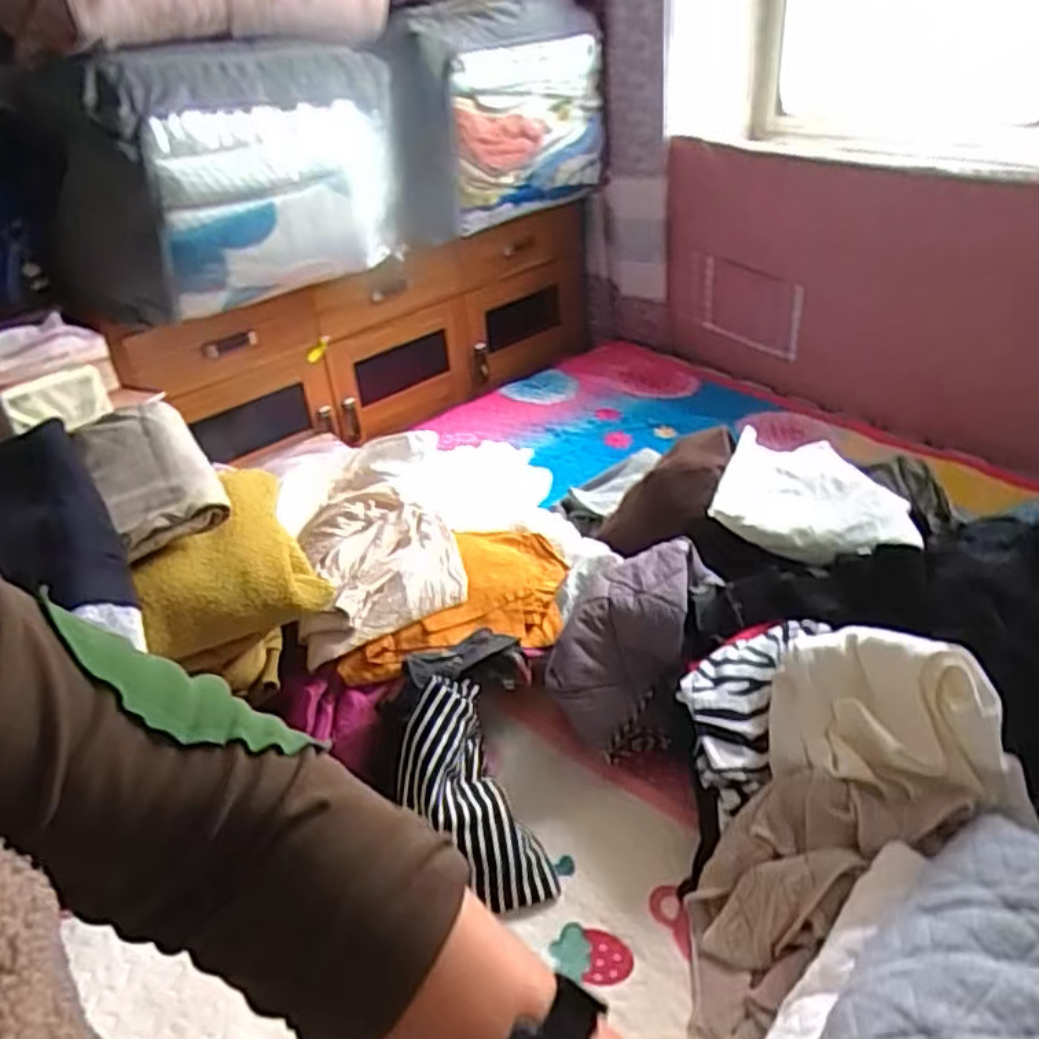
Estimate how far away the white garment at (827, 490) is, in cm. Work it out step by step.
Edges: (730, 458), (924, 547)
Real span ≈ 32.0 cm
Span in the image = √((924 − 730)² + (547 − 458)²) = 213 px
Focal length ≈ 810 px
Distance from the camera = focal length × real span / span in the image = 810 × 32.0 / 213 = 121.7 cm
